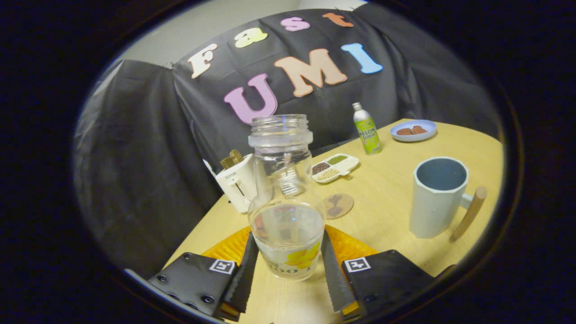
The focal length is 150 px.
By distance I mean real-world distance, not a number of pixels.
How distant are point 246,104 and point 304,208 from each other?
0.828m

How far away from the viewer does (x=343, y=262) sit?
7.0 cm

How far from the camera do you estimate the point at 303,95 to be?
0.710 meters

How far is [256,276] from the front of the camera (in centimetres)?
18.5

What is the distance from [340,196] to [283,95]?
0.674 m

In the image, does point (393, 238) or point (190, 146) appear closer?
point (393, 238)

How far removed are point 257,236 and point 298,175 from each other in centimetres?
6.2

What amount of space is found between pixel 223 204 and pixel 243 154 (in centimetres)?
36.6

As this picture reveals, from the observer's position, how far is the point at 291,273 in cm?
10.6

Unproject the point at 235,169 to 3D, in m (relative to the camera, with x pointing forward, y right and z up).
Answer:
(0.408, -0.170, -0.005)

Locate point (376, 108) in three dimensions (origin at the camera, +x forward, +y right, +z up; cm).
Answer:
(69.9, 48.9, 39.8)

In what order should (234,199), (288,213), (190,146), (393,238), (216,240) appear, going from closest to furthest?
1. (288,213)
2. (393,238)
3. (216,240)
4. (234,199)
5. (190,146)

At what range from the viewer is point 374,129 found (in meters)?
0.413

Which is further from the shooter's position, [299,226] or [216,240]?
[216,240]

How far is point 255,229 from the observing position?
3.86 inches

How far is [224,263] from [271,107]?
817 millimetres

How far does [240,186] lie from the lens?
0.413 metres

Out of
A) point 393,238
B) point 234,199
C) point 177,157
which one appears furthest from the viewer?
point 177,157

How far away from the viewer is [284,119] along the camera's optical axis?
0.268 feet

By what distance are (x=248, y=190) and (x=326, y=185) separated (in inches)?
8.96

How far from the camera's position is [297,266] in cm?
10.1

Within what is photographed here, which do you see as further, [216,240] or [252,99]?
[252,99]

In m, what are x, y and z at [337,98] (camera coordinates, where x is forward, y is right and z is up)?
(0.703, 0.243, 0.436)
